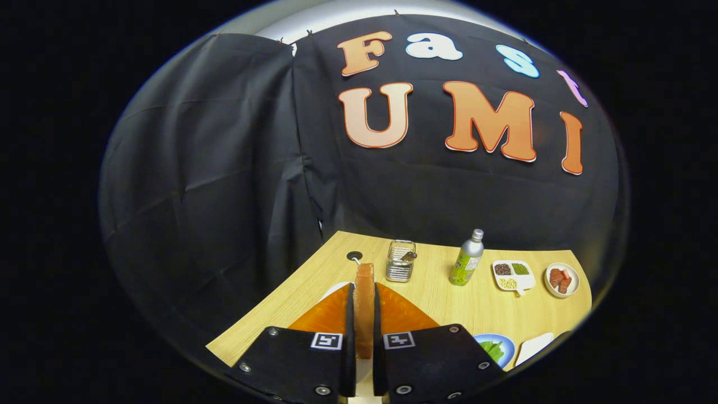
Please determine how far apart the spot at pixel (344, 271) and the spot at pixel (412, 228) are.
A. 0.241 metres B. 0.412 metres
B.

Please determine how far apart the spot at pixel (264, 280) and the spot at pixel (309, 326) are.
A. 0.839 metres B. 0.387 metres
A.

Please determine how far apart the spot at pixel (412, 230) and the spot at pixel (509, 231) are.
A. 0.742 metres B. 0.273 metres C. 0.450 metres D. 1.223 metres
C.

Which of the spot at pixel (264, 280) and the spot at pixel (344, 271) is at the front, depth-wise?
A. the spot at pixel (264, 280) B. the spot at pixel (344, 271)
B.

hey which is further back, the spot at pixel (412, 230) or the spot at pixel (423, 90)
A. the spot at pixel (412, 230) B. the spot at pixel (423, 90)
A.

